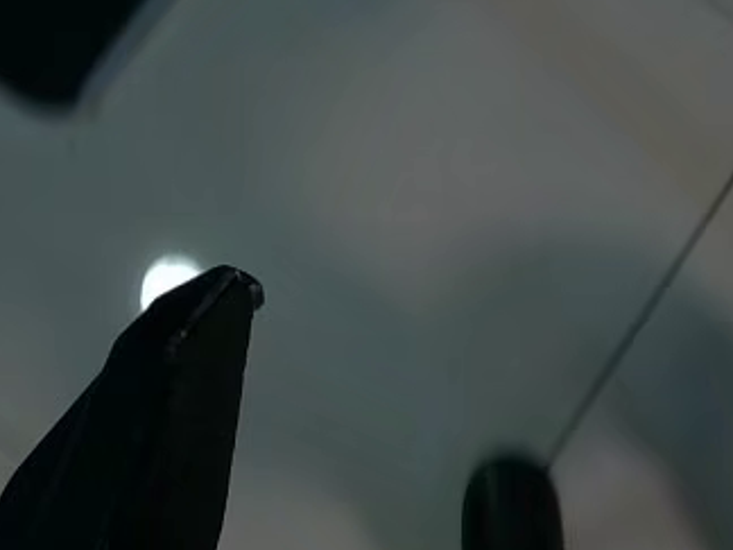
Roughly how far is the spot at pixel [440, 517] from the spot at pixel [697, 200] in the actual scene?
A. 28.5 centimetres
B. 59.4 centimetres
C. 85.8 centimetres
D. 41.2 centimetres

A

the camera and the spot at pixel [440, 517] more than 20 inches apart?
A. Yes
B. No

A

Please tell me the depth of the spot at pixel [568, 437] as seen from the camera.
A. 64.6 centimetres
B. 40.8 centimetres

A

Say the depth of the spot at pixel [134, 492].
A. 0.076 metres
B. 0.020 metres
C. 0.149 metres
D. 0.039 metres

A

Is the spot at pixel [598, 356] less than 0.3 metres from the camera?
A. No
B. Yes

A

